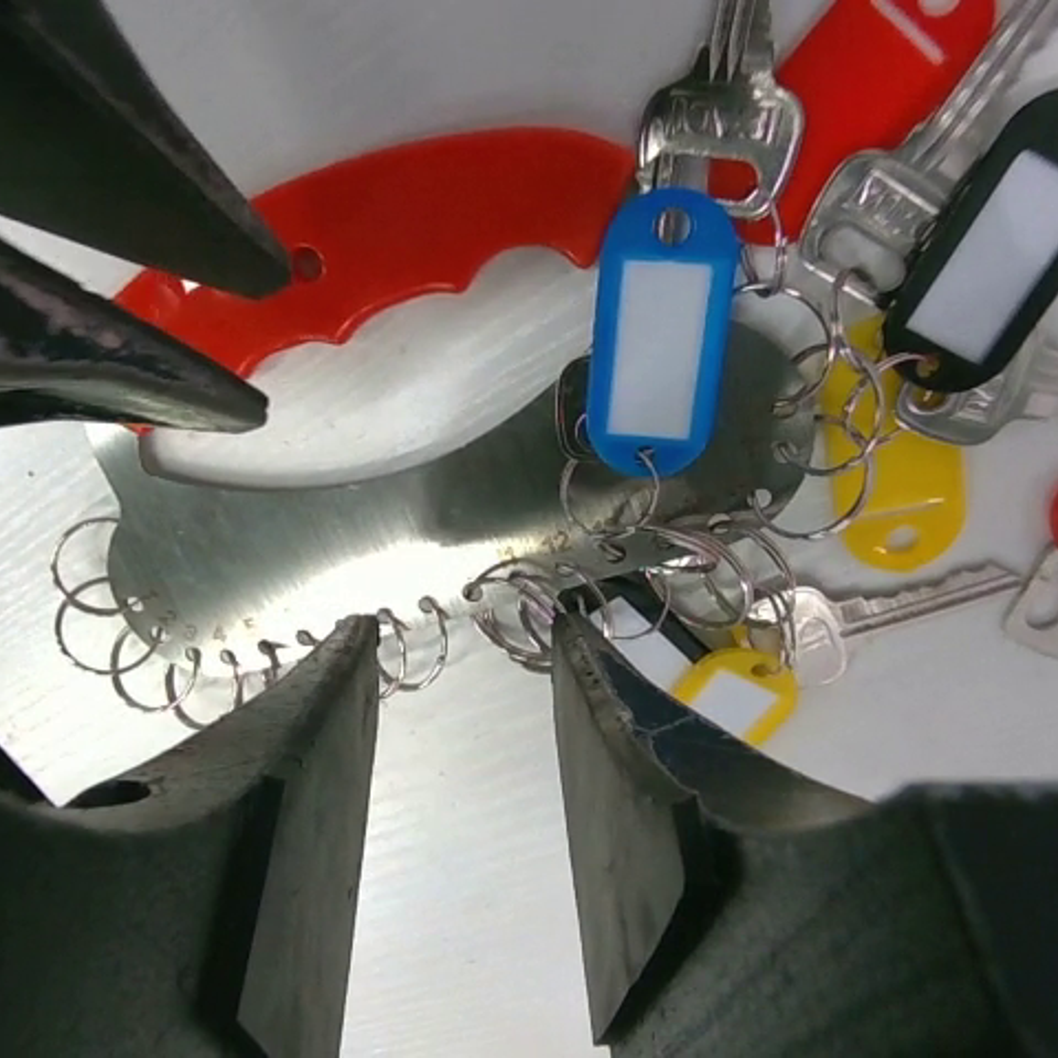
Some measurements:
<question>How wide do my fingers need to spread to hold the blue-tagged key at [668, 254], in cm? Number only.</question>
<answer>2.2</answer>
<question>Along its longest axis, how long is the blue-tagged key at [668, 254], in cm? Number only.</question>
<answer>4.9</answer>
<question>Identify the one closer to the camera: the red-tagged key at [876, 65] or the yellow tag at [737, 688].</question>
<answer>red-tagged key</answer>
